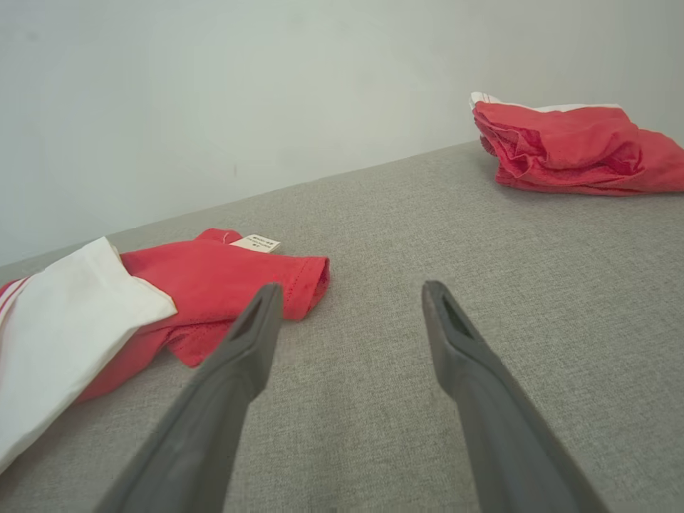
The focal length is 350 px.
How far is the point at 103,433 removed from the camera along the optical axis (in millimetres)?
185

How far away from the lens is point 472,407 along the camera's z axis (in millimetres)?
70

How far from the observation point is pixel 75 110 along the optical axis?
1.811ft

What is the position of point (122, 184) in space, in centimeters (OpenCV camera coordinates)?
(-36.4, -12.0, 60.8)

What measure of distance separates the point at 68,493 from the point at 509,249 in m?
0.287

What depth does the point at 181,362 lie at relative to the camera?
21.2cm

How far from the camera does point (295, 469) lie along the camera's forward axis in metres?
0.148

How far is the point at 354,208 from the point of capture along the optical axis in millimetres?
333

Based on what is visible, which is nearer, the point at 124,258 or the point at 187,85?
the point at 124,258

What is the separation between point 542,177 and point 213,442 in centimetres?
28.0

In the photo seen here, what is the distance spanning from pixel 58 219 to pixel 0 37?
0.891ft

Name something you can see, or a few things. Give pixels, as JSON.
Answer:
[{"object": "small white label", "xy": [255, 242]}]

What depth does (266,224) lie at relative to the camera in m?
0.347

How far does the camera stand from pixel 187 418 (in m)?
0.065

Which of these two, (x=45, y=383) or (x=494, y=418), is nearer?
(x=494, y=418)

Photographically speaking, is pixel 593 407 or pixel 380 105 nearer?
pixel 593 407

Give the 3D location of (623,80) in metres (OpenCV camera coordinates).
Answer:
(0.492, -0.310, 0.581)

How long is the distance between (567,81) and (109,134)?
0.752 m
